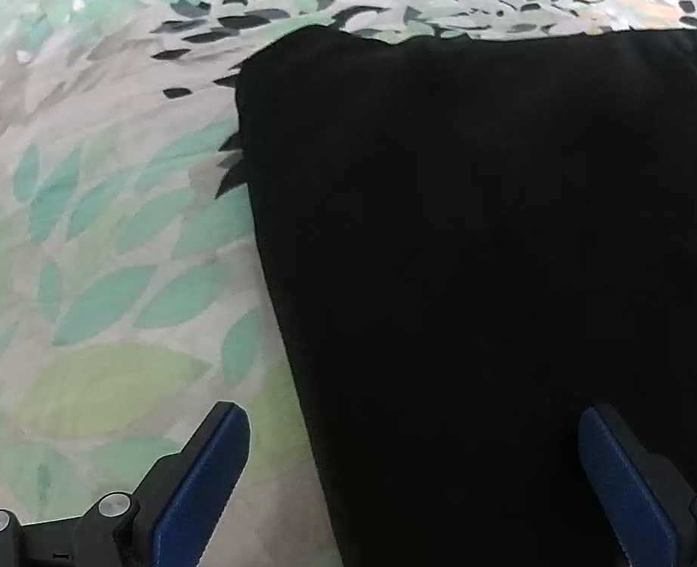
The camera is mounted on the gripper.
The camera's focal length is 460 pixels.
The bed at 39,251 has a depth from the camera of 8.0 inches.
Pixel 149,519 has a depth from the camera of 2.8 inches.
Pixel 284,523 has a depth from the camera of 5.3 inches.
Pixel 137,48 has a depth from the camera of 11.5 inches.
